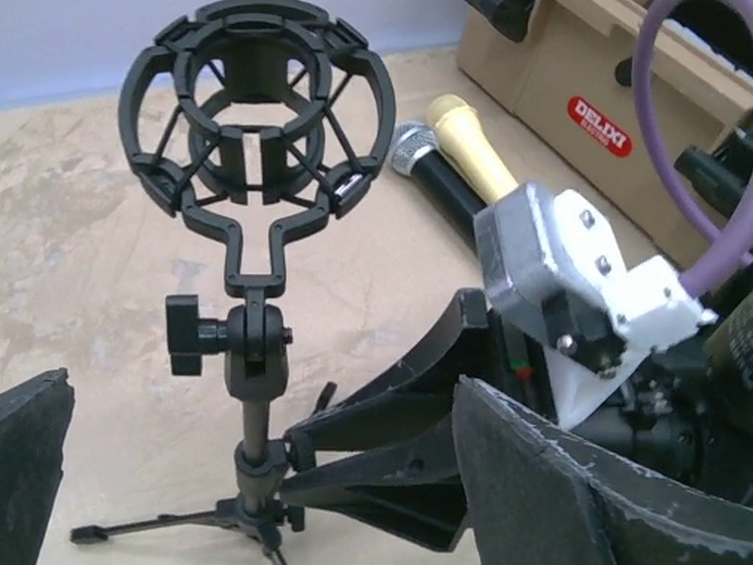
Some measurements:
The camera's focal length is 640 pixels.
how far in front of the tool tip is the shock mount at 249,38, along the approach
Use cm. About 13.6 centimeters, forward only.
